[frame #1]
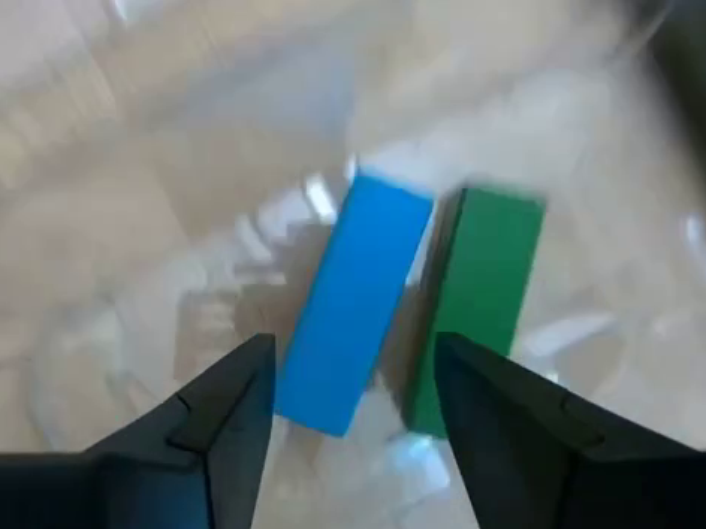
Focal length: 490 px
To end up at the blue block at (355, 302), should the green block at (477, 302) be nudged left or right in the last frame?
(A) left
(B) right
(A)
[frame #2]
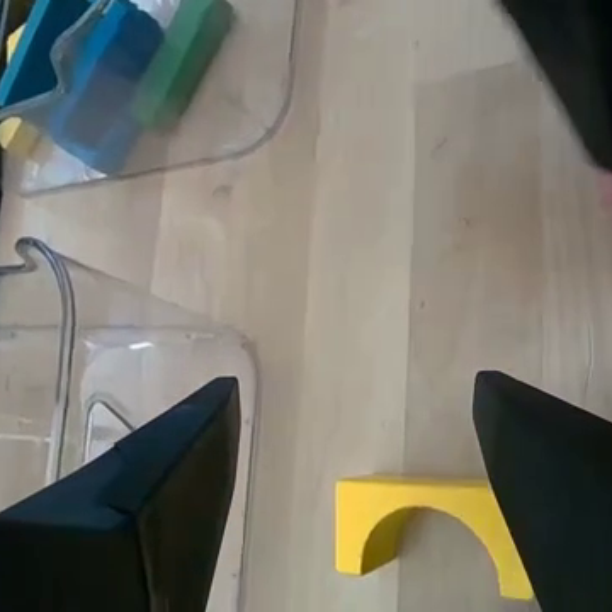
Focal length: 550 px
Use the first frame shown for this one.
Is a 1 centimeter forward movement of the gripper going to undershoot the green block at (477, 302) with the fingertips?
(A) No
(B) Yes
(B)
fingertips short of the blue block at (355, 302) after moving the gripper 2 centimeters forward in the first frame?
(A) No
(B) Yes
(B)
